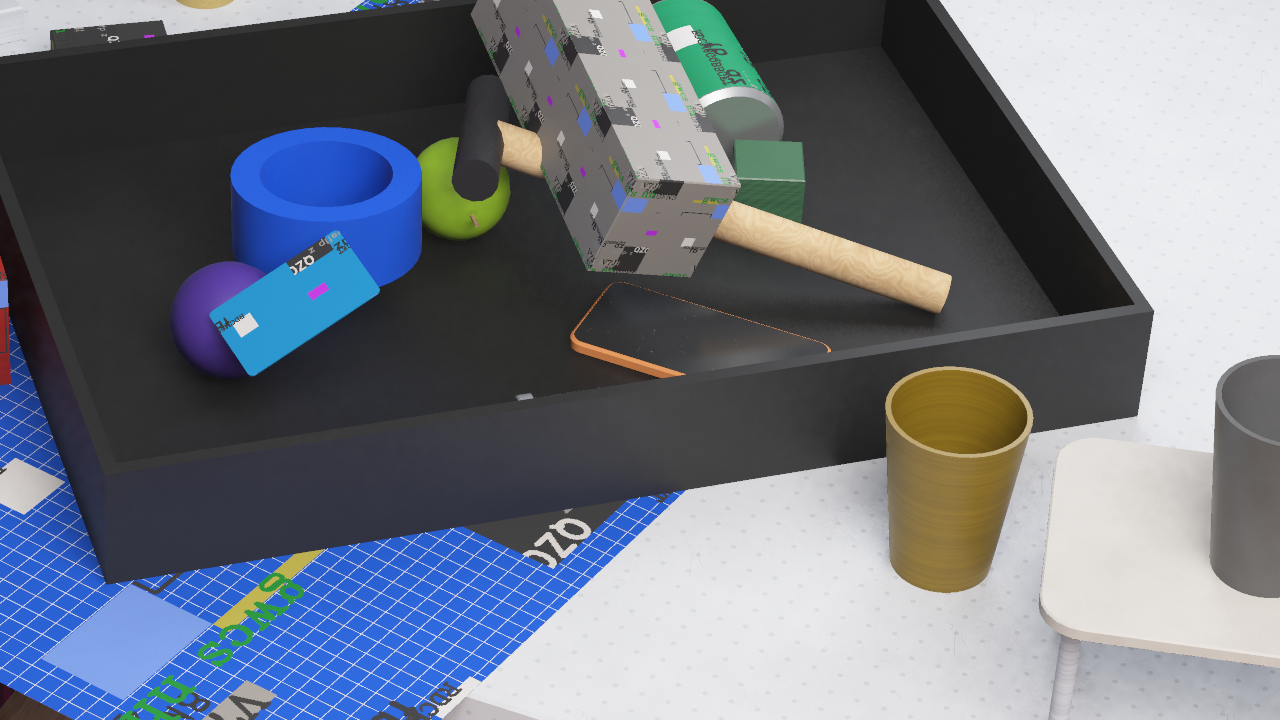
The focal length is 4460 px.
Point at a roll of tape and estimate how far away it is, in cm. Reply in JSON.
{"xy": [327, 198], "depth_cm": 259.0}
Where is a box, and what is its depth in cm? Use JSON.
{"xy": [613, 129], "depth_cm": 248.9}
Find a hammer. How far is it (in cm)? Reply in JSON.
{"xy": [736, 228], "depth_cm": 257.5}
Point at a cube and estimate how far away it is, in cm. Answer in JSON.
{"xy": [770, 176], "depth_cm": 263.9}
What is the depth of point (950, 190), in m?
2.711
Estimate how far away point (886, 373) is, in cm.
246.5
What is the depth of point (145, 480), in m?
2.341
